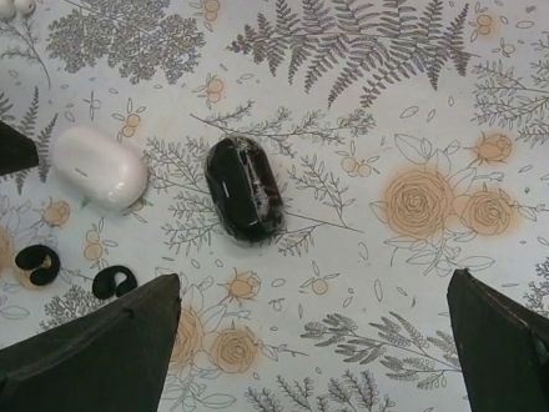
the surface at (117, 80) distance from the surface at (338, 129) = 15.9 cm
viewer distance to the surface at (58, 365) = 8.4 cm
estimated 3D distance, the surface at (58, 365) to the surface at (151, 235) = 24.3 cm
depth difference (the surface at (72, 115) farther than the surface at (226, 370)) = 6.0 cm
estimated depth of the surface at (117, 80) = 35.2 cm
